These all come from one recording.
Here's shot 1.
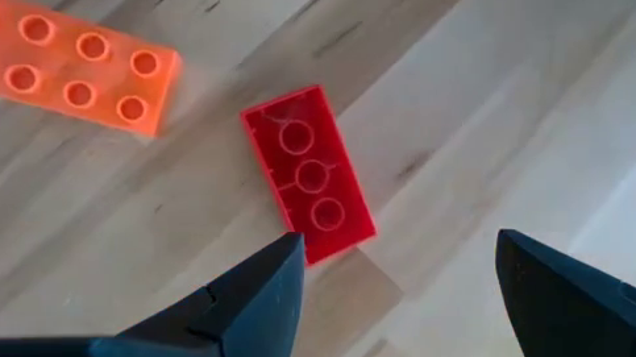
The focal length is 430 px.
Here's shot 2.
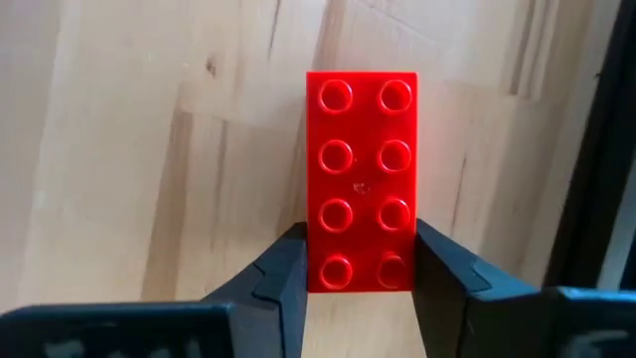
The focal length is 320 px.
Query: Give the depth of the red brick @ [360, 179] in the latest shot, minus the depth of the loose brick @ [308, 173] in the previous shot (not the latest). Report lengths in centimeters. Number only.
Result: -8
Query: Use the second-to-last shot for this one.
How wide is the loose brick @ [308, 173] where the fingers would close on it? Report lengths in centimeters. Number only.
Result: 3
